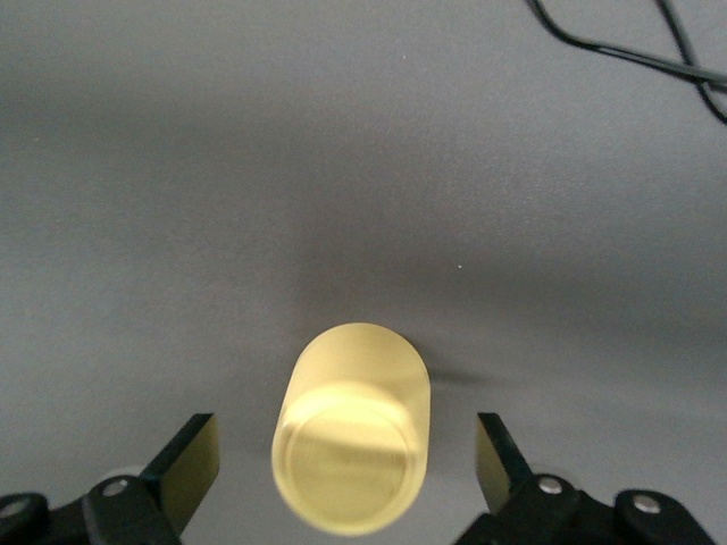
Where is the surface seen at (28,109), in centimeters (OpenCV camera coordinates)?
(-18.7, -9.2, 24.2)

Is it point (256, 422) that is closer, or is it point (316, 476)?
point (316, 476)

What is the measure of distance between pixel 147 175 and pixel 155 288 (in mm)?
63

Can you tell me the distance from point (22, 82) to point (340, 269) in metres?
0.205

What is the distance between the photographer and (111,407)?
247mm

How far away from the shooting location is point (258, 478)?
247mm

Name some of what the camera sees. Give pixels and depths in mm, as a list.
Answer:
- yellow cup [351, 444]: 156 mm

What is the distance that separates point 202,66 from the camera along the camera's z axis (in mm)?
238

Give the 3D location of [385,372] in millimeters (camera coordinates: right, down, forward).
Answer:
(8, 40, 176)

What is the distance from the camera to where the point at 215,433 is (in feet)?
0.497

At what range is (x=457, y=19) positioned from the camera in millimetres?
234

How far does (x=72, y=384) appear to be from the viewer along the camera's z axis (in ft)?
0.811

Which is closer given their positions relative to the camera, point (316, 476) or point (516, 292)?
point (316, 476)

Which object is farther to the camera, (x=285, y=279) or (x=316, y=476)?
(x=285, y=279)

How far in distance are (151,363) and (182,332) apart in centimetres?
2.6

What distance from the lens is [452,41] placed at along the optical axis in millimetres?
234

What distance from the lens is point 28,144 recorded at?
243 mm

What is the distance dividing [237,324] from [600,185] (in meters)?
0.211
